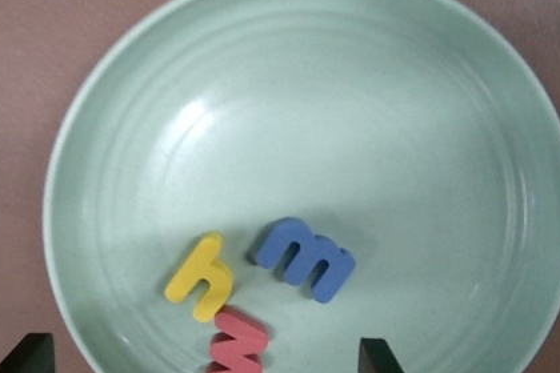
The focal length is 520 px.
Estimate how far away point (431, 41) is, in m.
0.189
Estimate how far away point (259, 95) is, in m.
0.206
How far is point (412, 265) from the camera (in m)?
0.216
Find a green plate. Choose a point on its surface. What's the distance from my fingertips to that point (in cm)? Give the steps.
Where the fingertips would meet: at (207, 363), depth ≈ 16.4 cm
Green plate: at (343, 83), depth ≈ 20.3 cm
Ahead = object depth − fingertip depth = 20.3 − 16.4 = 3.9 cm
Right of the fingertips ≈ 5.1 cm
Down from the fingertips ≈ -9.6 cm
Straight-line distance = √(ahead² + right² + down²) = √(3.9² + 5.1² + (-9.6)²) = 11.5 cm
